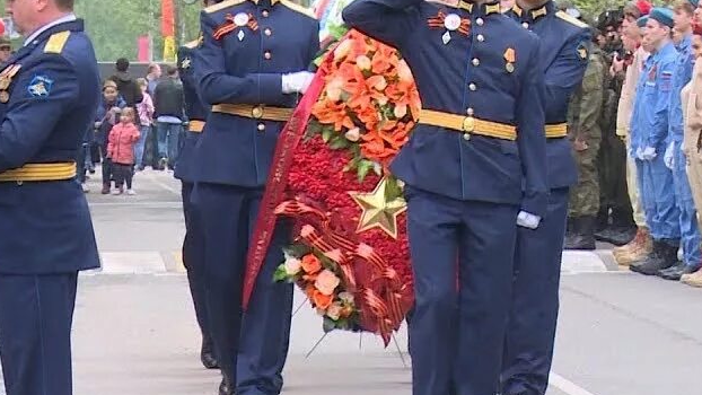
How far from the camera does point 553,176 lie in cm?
1335

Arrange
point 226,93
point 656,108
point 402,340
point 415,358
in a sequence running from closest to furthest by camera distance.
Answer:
point 415,358 < point 226,93 < point 402,340 < point 656,108

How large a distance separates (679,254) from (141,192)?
67.6 feet

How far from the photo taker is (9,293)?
32.1 ft

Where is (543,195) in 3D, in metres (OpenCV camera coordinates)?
(0.88, -0.01, 12.51)

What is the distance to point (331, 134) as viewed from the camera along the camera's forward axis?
44.9 ft

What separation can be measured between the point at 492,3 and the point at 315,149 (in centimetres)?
217

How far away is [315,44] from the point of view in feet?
44.8

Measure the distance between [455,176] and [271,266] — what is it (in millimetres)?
2292

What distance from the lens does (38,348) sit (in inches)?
386

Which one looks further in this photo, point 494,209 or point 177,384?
point 177,384

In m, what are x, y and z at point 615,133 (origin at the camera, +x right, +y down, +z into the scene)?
(2.55, -0.61, 26.50)

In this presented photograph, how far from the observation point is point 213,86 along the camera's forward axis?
43.9ft

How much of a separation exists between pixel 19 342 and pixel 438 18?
261 cm

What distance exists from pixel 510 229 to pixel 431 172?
442 millimetres

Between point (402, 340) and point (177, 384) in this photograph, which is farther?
point (402, 340)

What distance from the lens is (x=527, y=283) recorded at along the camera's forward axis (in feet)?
42.8

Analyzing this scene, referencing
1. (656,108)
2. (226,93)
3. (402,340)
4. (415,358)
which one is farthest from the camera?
(656,108)

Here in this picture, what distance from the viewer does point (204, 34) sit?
44.6ft

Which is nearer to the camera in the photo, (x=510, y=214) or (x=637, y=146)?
(x=510, y=214)

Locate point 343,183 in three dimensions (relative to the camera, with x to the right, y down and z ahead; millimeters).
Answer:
(-37, -71, 13790)

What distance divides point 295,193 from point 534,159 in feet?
7.45

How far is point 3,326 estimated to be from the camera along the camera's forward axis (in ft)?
32.3
